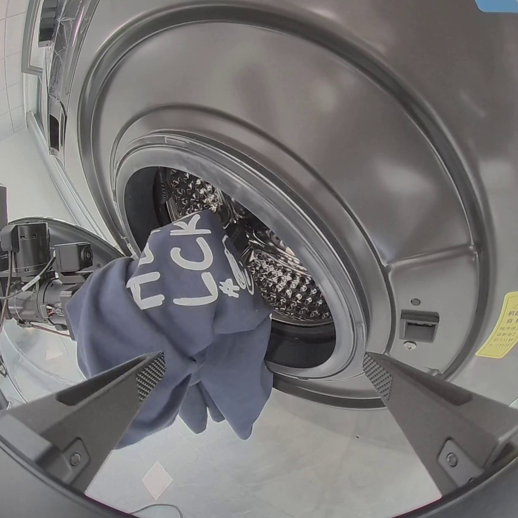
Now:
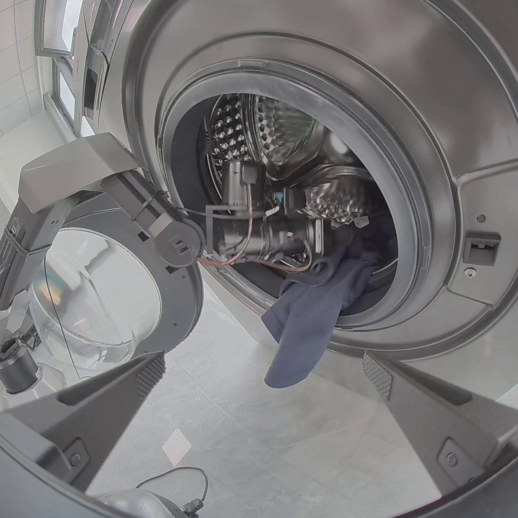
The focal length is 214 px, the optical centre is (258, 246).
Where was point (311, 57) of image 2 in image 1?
[231, 137]
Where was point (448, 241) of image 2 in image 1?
[383, 319]
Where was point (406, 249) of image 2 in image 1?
[342, 324]
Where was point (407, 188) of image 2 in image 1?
[335, 272]
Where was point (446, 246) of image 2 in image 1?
[382, 323]
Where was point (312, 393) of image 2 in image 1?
[284, 430]
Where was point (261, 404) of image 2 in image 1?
[233, 442]
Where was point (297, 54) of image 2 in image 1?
[217, 133]
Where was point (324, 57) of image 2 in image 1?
[242, 138]
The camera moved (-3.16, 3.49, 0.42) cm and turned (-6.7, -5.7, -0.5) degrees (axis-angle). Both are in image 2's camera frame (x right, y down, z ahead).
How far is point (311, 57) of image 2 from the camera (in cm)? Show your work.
Match in image 1: (231, 137)
Lens distortion: too large to triangulate
Depth by eye ≈ 8.8 cm
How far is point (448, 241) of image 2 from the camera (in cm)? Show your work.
Match in image 1: (383, 319)
Lens distortion: too large to triangulate
Depth by eye ≈ 10.6 cm
